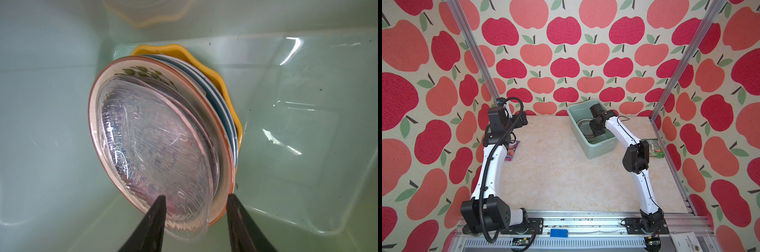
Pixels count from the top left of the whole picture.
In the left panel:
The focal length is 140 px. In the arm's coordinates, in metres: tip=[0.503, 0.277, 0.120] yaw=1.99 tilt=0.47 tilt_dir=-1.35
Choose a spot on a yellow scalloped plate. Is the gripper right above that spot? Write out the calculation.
Yellow scalloped plate: pixel (178, 51)
Spot straight below the gripper: (212, 170)
Gap right in the image ~ -0.051 m
Gap up in the image ~ 0.090 m
Image right, in the arm's axes = (cos(yaw), sin(yaw)) = (cos(1.99), sin(1.99)) = (-0.407, 0.913)
Image up, in the arm's axes = (-sin(yaw), cos(yaw)) = (-0.913, -0.407)
Move = gap right * image right + gap up * image up = -0.051 * (-0.407, 0.913) + 0.090 * (-0.913, -0.407) = (-0.061, -0.083) m
New position = tip + move = (0.503, 0.277) + (-0.061, -0.083) = (0.442, 0.194) m
Distance to move = sqrt((-0.061)**2 + (-0.083)**2) = 0.103 m
Lined up (within 0.02 m)? 0.103 >= 0.02, so no
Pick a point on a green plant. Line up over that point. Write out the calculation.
Green plant: pixel (144, 71)
Spot straight below the gripper: (212, 170)
Gap right in the image ~ -0.066 m
Gap up in the image ~ 0.074 m
Image right, in the arm's axes = (cos(yaw), sin(yaw)) = (cos(1.99), sin(1.99)) = (-0.407, 0.913)
Image up, in the arm's axes = (-sin(yaw), cos(yaw)) = (-0.913, -0.407)
Move = gap right * image right + gap up * image up = -0.066 * (-0.407, 0.913) + 0.074 * (-0.913, -0.407) = (-0.041, -0.090) m
New position = tip + move = (0.503, 0.277) + (-0.041, -0.090) = (0.462, 0.187) m
Distance to move = sqrt((-0.041)**2 + (-0.090)**2) = 0.099 m
Already lined up (within 0.02 m)? 0.099 >= 0.02, so no
